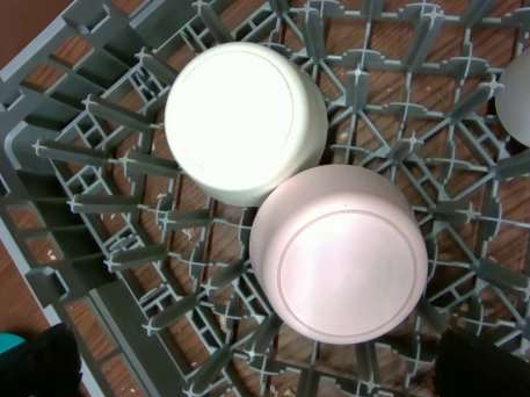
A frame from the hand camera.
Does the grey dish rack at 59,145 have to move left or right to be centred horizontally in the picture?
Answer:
right
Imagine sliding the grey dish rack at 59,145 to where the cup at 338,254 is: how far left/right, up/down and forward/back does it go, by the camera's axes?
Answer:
20.2 cm to the right, 7.6 cm down and 7.8 cm back
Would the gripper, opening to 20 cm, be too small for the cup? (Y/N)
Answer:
N
